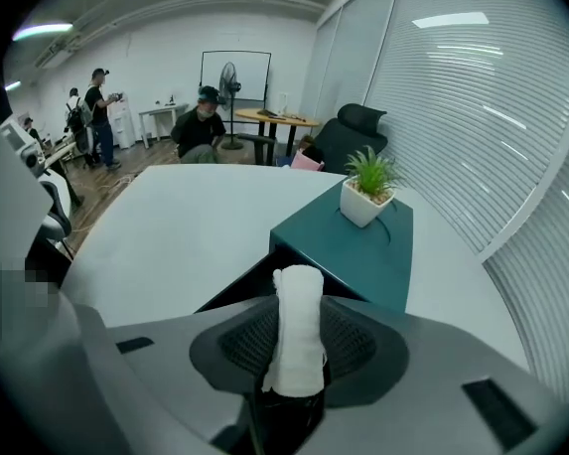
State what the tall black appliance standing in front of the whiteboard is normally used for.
Blowing air to cool people
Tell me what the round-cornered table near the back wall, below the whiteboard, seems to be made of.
Wood
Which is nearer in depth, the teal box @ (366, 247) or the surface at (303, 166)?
The teal box @ (366, 247)
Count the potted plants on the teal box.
There is one potted plant on the teal box.
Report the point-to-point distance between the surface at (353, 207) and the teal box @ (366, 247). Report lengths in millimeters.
51 mm
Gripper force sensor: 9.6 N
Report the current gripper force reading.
The gripper force sensor reads 9.6 N.
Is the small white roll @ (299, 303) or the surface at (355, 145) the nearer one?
The small white roll @ (299, 303)
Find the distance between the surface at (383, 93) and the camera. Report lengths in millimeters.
615 mm
